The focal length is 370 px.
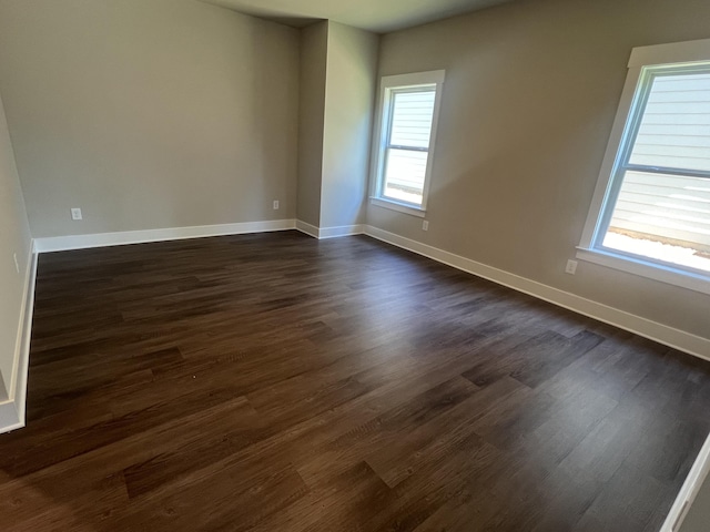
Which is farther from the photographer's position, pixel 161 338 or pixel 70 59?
pixel 70 59

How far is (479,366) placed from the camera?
229 centimetres

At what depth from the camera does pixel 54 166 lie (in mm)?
3574

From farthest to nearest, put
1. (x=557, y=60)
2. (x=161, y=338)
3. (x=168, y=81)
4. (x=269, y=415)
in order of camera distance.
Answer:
(x=168, y=81) → (x=557, y=60) → (x=161, y=338) → (x=269, y=415)

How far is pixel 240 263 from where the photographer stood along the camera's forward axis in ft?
12.6

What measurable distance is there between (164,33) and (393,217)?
3240mm

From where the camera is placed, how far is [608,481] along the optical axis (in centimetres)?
155

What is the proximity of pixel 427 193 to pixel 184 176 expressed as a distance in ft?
9.49

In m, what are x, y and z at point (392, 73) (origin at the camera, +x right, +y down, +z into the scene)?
(0.46, -2.38, 4.54)

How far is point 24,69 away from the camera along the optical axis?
3.25m

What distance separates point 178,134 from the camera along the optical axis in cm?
414

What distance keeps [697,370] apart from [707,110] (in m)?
1.72

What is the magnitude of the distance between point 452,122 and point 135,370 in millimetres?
3682

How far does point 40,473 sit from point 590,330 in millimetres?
3406

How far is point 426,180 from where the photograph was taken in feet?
14.4

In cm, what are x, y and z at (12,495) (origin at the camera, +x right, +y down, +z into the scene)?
(-122, 82, 131)

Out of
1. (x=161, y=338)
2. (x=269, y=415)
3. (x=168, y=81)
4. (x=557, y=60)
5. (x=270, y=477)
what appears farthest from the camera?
(x=168, y=81)

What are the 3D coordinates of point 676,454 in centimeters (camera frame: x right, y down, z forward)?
(150, 88, 171)

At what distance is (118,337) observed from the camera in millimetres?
2330

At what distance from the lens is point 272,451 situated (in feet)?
5.15

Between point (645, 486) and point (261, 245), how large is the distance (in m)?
3.98

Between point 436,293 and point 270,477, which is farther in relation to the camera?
point 436,293

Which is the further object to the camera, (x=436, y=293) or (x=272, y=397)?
(x=436, y=293)
